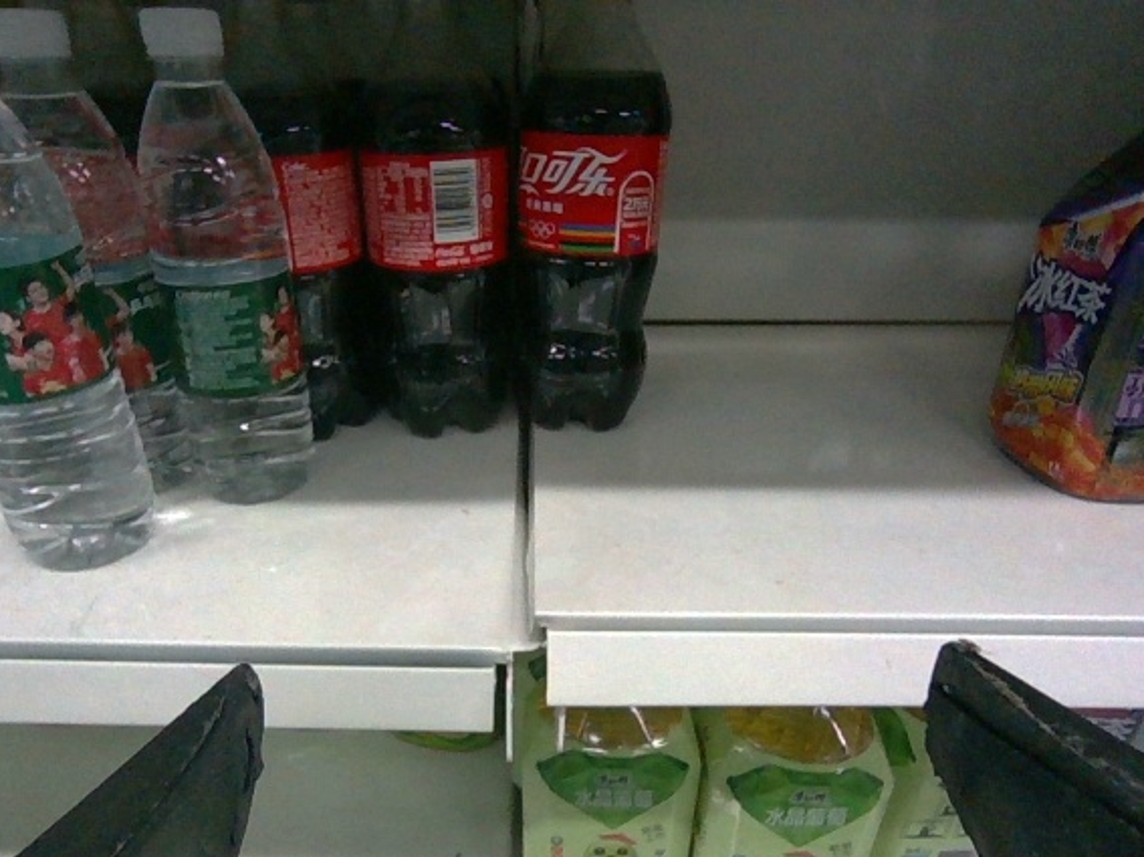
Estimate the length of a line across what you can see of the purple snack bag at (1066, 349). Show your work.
Actual size ≈ 14.5 cm
Edge pixels: (1066, 194), (1066, 493)
Apparent size = 493 − 194 = 299 px
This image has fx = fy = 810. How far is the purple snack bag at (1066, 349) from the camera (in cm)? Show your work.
Depth = focal length × actual size ÷ apparent size = 810 × 14.5 ÷ 299 = 39.3 cm
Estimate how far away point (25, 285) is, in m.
0.30
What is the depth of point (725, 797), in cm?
41.9
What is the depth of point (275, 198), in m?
0.37
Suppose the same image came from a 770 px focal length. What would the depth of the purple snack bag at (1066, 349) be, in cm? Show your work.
Depth = focal length × actual size ÷ apparent size = 770 × 14.5 ÷ 299 = 37.3 cm
